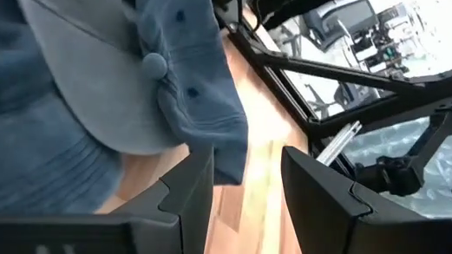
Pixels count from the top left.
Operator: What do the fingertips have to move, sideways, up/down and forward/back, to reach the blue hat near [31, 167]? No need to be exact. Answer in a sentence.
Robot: It needs 116 mm left, 25 mm down and 33 mm forward.
